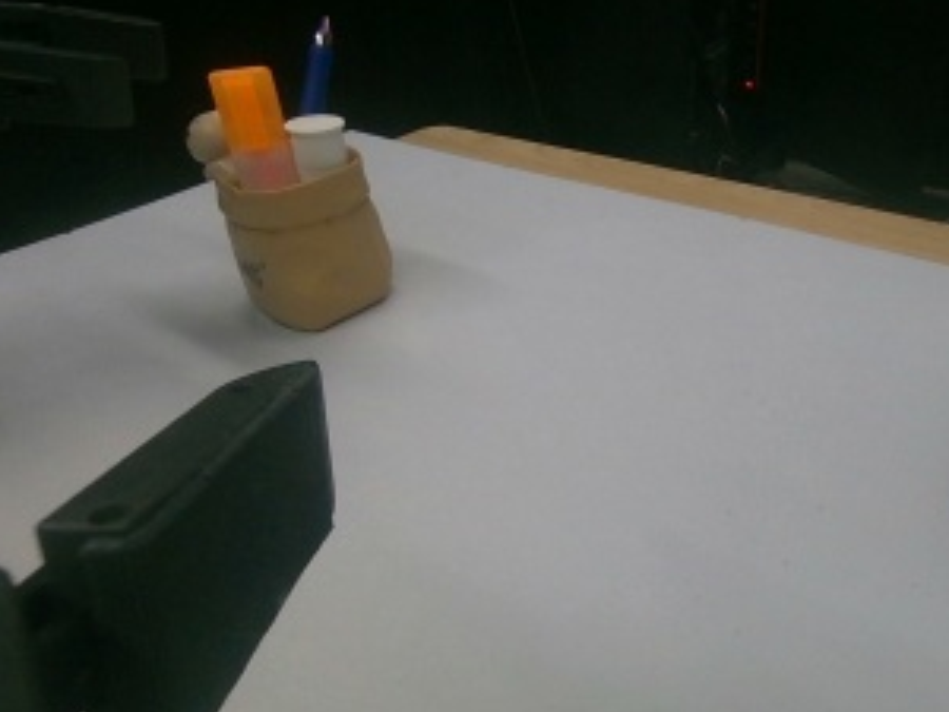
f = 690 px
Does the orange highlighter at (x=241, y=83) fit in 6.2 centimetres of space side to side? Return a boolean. true
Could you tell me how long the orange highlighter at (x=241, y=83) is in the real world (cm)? ~5.3 centimetres
